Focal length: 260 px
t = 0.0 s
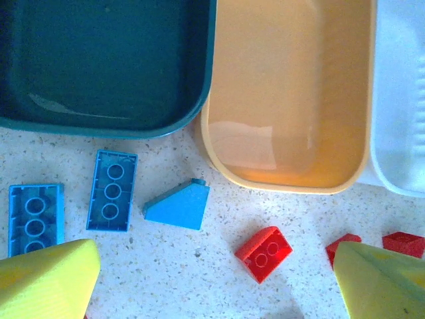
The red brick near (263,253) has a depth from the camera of 24.8 cm.
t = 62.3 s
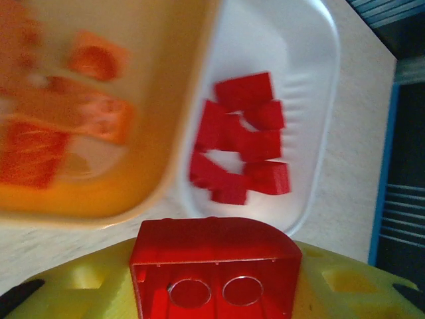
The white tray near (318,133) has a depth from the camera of 27.8 cm.
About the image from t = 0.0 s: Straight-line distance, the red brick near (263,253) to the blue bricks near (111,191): 15.1 cm.
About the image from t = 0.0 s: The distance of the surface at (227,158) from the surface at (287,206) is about 8.9 cm.
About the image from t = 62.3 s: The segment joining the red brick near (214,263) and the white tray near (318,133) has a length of 24.5 cm.
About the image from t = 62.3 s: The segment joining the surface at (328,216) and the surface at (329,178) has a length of 6.0 cm.
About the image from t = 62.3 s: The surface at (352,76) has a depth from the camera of 43.6 cm.
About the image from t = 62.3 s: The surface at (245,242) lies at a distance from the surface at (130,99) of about 16.9 cm.
